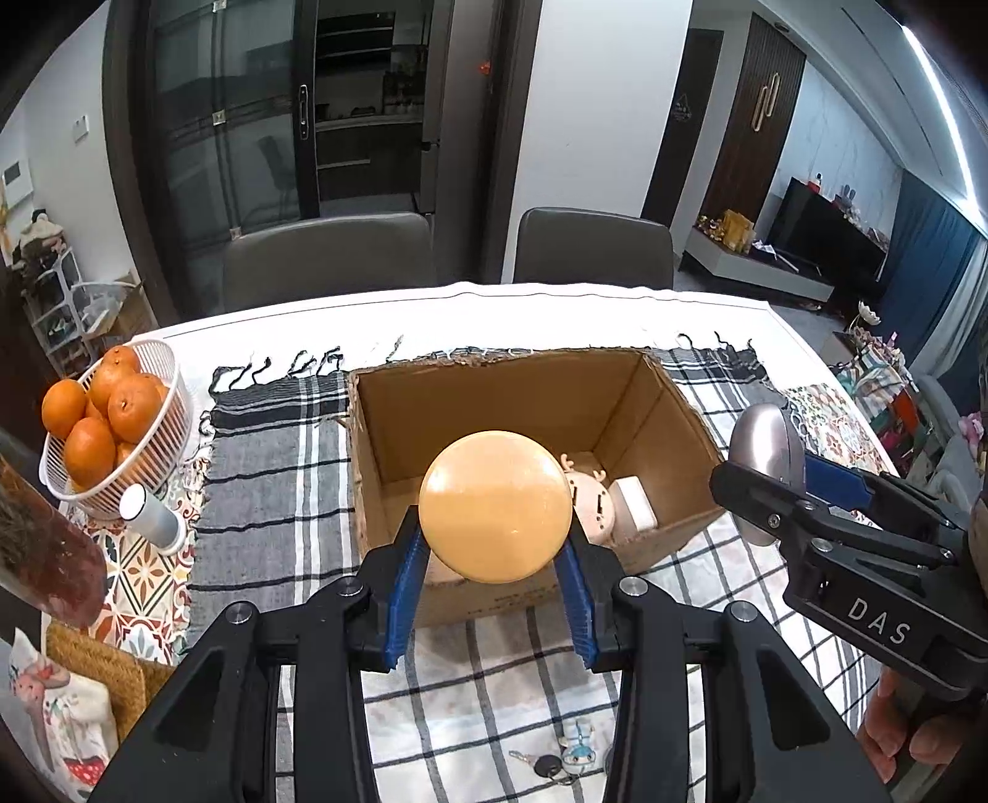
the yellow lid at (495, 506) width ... 38 mm
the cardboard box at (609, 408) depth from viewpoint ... 342 mm
